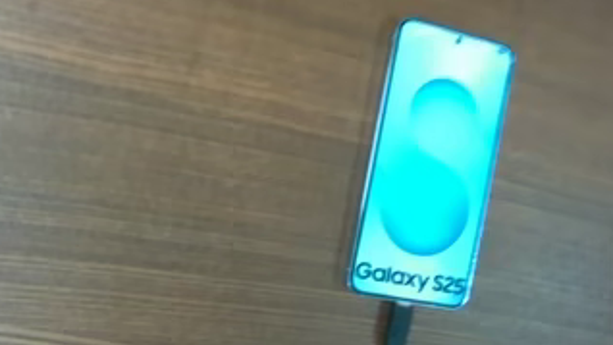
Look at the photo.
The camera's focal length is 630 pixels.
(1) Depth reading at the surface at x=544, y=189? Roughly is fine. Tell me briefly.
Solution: It's roughly 0.37m from the lens.
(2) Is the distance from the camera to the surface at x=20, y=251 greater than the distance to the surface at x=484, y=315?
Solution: No
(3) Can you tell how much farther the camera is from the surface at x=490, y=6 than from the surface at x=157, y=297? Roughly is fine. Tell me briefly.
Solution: 0.05m, approximately.
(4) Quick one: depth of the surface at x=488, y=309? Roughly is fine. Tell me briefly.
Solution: Estimated at 0.35m.
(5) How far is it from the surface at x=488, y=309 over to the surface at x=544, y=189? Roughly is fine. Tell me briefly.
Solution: Best guess: 0.08m.
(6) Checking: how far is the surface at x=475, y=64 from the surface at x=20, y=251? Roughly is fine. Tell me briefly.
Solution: Roughly 0.25m.
